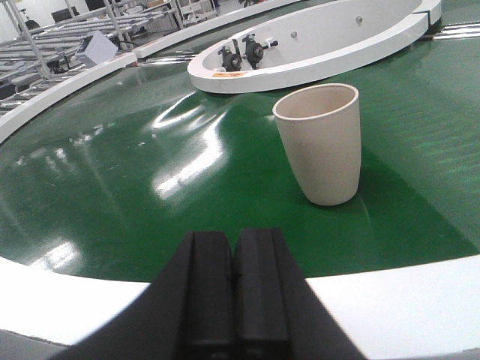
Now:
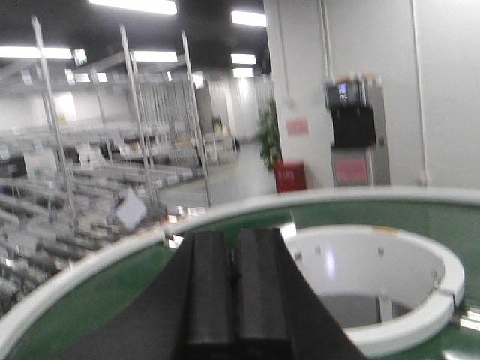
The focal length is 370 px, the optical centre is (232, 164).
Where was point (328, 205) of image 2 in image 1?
[307, 2]
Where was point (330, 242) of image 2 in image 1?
[306, 23]
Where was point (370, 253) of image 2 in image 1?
[348, 25]
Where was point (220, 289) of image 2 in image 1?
on the gripper
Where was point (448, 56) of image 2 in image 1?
out of view
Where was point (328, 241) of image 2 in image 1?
[303, 21]
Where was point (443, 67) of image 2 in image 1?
out of view
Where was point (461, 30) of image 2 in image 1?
out of view
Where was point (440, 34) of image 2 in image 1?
out of view
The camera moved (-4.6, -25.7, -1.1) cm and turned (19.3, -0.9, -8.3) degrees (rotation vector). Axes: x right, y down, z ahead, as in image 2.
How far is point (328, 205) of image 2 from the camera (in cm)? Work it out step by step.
Same point in image 1: (307, 2)
Lens distortion: small
Corrected for the turn = (307, 2) rotated by (-19.3, 0.9, 8.3) degrees = (319, 147)
Disparity in y = 147 − 205 = -58 px
Pixels from centre = 147 − 164 = -17 px
Depth = (focal length × move down − pixels from centre × move ahead) ÷ disparity = (370 × (-25.7) − (-17) × (-1.1)) ÷ (-58) = (-9509 − 18.7) ÷ (-58) = -9527.7 ÷ (-58) = 164.3 cm
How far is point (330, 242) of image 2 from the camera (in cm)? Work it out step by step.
Same point in image 1: (306, 23)
Lens distortion: small
Corrected for the turn = (306, 23) rotated by (-19.3, 0.9, 8.3) degrees = (317, 165)
Disparity in y = 165 − 242 = -77 px
Pixels from centre = 165 − 164 = 1 px
Depth = (focal length × move down − pixels from centre × move ahead) ÷ disparity = (370 × (-25.7) − 1 × (-1.1)) ÷ (-77) = (-9509 − (-1.1)) ÷ (-77) = -9507.9 ÷ (-77) = 123.5 cm
